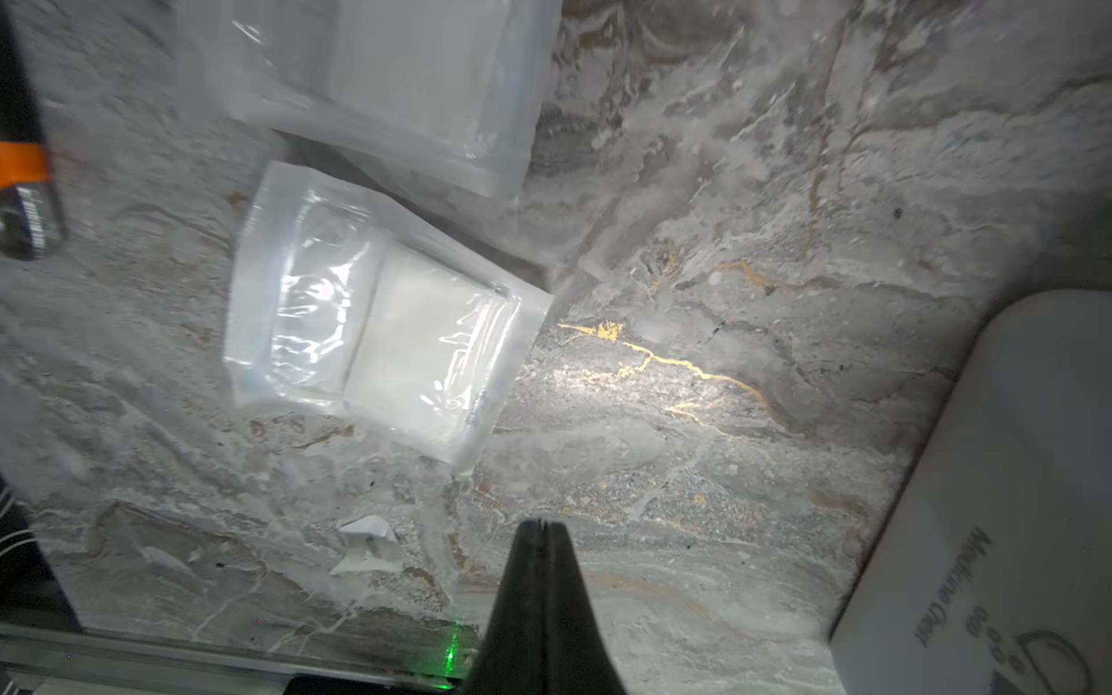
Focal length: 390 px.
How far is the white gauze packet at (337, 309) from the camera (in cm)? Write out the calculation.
Actual span ≈ 12.1 cm
Edge pixels: (234, 272), (516, 373)
Span in the image = sqrt((516 - 234)^2 + (373 - 272)^2) = 300 px
Distance = focal length * actual span / span in the image = 390 * 12.1 / 300 = 15.7 cm
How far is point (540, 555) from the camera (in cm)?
8.2
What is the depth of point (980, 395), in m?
0.144
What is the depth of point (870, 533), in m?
0.186
